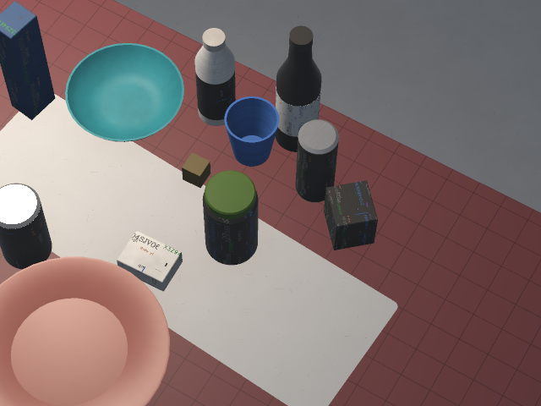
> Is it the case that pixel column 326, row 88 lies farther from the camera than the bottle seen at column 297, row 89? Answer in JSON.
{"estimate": true}
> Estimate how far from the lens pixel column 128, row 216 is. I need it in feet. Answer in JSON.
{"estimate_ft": 6.0}
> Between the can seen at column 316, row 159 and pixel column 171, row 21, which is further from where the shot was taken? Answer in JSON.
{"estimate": "pixel column 171, row 21"}
